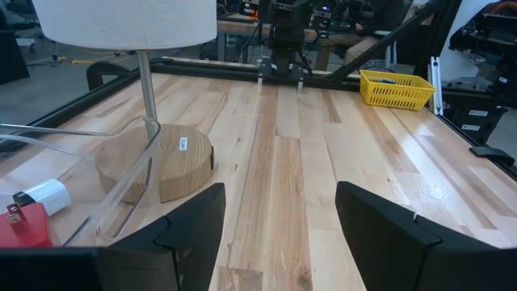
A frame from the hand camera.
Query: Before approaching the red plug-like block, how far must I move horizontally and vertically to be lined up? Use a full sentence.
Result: You point straight at the red plug-like block after moving 17.8 centimeters to the left and 6.5 centimeters down.
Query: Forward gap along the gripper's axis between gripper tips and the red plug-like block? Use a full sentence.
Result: The remaining forward travel before the fingers are even with the red plug-like block is 5.8 centimeters.
